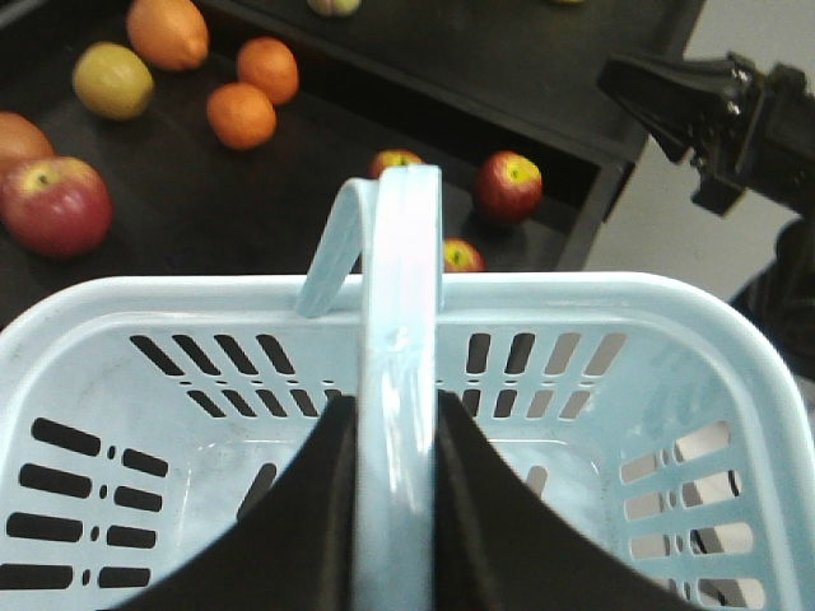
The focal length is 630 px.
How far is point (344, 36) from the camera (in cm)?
89.6
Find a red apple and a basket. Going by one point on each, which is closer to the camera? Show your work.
Red apple: at (55, 200), depth ~ 56.7 cm
Basket: at (159, 397), depth ~ 29.1 cm
Depths: 29.1 < 56.7
Closer to the camera: basket
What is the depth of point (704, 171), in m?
0.387
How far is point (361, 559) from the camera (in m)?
0.095
